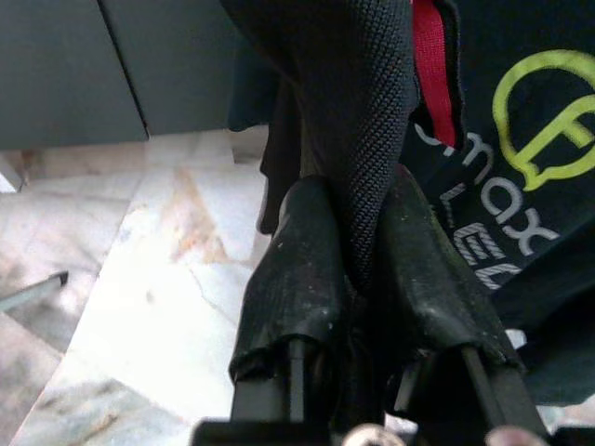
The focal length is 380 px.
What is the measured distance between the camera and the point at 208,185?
3.221 ft

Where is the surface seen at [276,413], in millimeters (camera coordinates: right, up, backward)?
(-3, -33, -63)

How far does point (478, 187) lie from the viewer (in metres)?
0.264

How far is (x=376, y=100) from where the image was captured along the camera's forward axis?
6.0cm

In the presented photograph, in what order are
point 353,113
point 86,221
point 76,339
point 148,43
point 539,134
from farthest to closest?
point 86,221 → point 76,339 → point 148,43 → point 539,134 → point 353,113

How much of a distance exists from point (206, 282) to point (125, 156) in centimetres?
47.0

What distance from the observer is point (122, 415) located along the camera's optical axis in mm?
684

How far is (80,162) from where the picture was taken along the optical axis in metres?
1.028

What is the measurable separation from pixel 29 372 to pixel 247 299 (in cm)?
89.0

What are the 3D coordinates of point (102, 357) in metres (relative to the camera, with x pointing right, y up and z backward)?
(-0.388, -0.276, -0.743)

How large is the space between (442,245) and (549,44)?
0.198m

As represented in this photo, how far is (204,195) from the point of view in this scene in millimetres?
965

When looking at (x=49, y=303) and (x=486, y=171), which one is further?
(x=49, y=303)

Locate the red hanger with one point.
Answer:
(429,56)

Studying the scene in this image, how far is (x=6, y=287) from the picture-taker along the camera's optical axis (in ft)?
2.707

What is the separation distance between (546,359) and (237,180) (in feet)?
2.608

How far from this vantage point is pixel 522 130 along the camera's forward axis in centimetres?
22.7

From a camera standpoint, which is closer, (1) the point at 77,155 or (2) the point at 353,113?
(2) the point at 353,113
